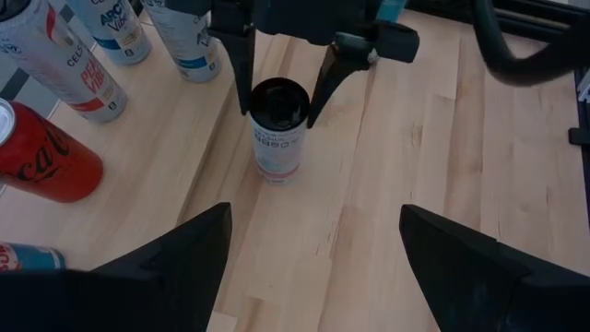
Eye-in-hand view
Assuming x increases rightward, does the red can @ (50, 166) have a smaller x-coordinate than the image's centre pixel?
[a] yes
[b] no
[a] yes
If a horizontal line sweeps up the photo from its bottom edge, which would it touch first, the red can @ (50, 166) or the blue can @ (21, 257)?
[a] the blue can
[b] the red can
[a] the blue can
